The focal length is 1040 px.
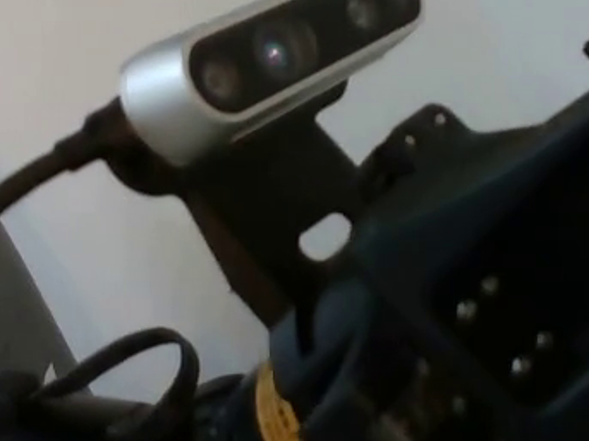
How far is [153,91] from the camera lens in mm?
228

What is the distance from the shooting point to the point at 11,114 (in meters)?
0.860

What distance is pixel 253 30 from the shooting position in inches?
9.10

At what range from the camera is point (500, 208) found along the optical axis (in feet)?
0.495

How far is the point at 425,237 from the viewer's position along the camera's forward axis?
0.151 metres

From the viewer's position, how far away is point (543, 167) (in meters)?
0.150

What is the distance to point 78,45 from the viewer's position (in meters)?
0.860

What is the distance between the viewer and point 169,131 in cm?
22.9
